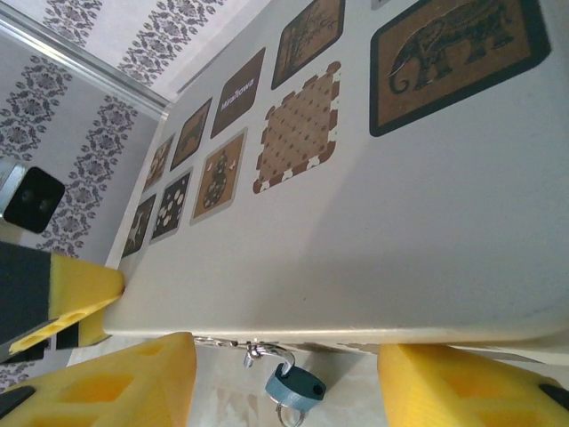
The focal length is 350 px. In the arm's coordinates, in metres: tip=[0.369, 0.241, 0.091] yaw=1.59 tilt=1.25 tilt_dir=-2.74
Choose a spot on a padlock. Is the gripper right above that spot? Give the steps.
Padlock: pixel (297, 390)
Spot straight below the gripper: (287, 349)
Offset right in the image ≈ -0.055 m, after correcting for the viewing angle (in raw pixels, the point is right of the landing spot)
Offset up in the image ≈ 0.002 m
Image right, in the arm's axes = (cos(yaw), sin(yaw)) = (cos(1.59), sin(1.59)) = (-0.019, 1.000)
Image up, in the arm's axes = (-sin(yaw), cos(yaw)) = (-1.000, -0.019)
Move = offset right × image right + offset up × image up = -0.055 × (-0.019, 1.000) + 0.002 × (-1.000, -0.019) = (-0.001, -0.055) m
New position = tip + move = (0.369, 0.241) + (-0.001, -0.055) = (0.368, 0.186) m
Distance to move = √((-0.001)² + (-0.055)²) = 0.055 m
Lined up (within 0.02 m)? 0.055 ≥ 0.02, so no
